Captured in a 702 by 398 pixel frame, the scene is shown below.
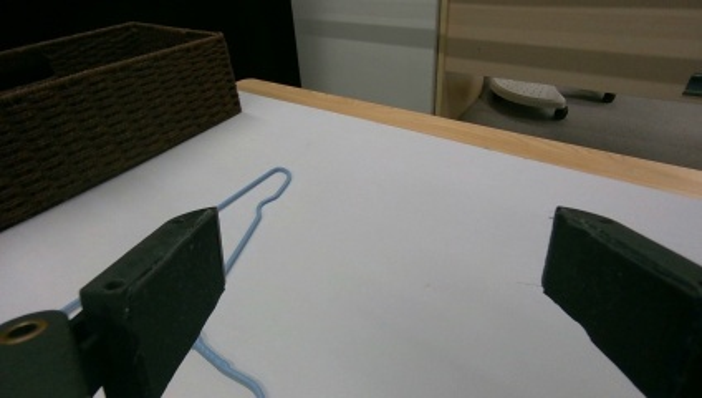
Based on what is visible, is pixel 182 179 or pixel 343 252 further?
pixel 182 179

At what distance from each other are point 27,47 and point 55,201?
1.001 ft

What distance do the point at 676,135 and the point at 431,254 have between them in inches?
66.26

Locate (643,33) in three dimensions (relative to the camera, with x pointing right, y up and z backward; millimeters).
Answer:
(871, 489, -1063)

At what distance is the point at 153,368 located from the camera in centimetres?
6.5

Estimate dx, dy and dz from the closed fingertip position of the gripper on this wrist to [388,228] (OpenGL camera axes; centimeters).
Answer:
(2.6, -2.1, -22.2)

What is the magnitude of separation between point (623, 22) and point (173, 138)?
4.239 feet

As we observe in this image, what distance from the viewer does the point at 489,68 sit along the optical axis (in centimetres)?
133.5

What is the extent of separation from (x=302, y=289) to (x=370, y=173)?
0.554 ft

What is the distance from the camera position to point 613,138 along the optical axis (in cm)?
144.7

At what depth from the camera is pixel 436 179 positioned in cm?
38.7

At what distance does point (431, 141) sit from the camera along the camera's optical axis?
45.2 centimetres

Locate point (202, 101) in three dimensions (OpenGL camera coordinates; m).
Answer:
(-0.212, 0.138, -0.515)

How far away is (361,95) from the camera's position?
5.316ft

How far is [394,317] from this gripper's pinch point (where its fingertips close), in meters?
0.168

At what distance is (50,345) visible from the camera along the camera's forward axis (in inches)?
2.13

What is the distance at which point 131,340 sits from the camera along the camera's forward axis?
0.060 metres

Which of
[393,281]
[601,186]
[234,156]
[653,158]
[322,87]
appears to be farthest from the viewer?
[322,87]

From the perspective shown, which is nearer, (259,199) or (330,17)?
(259,199)

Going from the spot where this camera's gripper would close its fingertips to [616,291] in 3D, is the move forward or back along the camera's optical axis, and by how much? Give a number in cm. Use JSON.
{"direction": "back", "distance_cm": 3.9}

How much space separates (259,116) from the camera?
1.835 ft

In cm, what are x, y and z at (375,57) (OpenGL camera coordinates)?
(10.2, 58.4, -148.6)

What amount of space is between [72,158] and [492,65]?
132.3 cm

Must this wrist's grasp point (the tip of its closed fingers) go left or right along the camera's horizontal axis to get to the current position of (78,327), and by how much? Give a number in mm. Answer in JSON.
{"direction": "left", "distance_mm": 54}

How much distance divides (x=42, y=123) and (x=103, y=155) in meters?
0.066

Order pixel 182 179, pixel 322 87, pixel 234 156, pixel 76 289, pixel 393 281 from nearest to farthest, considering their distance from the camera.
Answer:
pixel 393 281 → pixel 76 289 → pixel 182 179 → pixel 234 156 → pixel 322 87

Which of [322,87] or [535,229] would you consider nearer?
[535,229]
